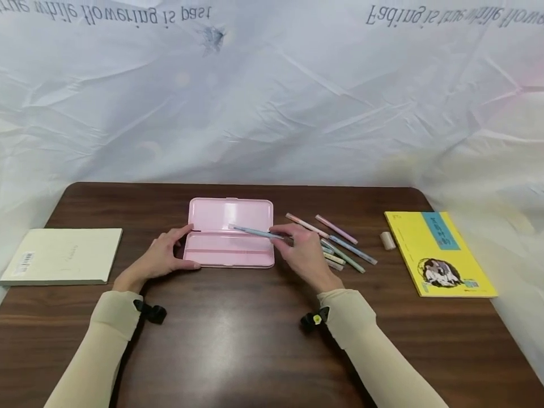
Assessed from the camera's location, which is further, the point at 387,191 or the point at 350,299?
the point at 387,191

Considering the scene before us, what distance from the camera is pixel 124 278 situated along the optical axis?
452 millimetres

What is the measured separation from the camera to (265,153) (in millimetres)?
636

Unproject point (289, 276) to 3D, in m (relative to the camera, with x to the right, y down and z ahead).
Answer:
(0.036, 0.176, 0.583)

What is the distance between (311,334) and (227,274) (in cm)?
20.7

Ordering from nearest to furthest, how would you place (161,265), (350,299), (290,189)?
(350,299)
(161,265)
(290,189)

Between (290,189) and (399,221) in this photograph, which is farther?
(290,189)

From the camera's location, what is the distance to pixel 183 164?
658mm

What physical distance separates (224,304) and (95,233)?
1.147 feet

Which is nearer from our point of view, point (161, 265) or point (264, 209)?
point (161, 265)

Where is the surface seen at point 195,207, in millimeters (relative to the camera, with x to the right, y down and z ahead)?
(-183, 9, 608)

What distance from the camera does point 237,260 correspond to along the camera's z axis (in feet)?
1.872

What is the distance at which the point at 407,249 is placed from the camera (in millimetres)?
661

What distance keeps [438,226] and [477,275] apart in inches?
5.61

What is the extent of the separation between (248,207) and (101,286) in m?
0.362

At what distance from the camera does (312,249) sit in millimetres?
479

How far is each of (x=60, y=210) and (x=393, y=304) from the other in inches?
31.30

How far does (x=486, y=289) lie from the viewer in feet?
1.977

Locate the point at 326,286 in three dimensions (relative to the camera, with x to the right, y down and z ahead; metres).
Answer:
(0.091, 0.156, 0.462)

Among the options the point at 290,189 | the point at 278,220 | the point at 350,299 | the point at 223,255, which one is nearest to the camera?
the point at 350,299

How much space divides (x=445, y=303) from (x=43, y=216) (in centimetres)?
92.5

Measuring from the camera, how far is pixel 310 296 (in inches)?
22.01

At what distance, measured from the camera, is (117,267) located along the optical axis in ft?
1.770
